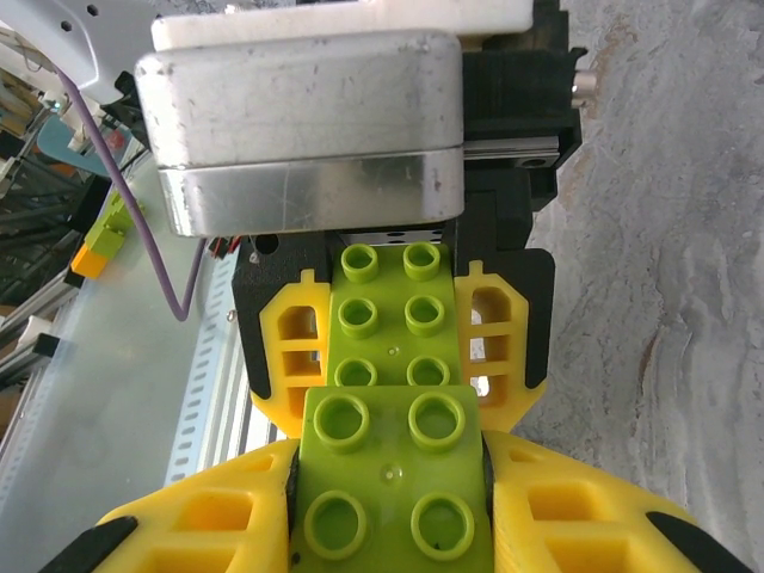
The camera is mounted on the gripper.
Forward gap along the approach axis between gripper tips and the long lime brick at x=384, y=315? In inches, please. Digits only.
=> 1.1
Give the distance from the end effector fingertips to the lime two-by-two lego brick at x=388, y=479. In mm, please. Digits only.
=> 17
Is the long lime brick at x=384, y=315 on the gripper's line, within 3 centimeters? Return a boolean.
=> true
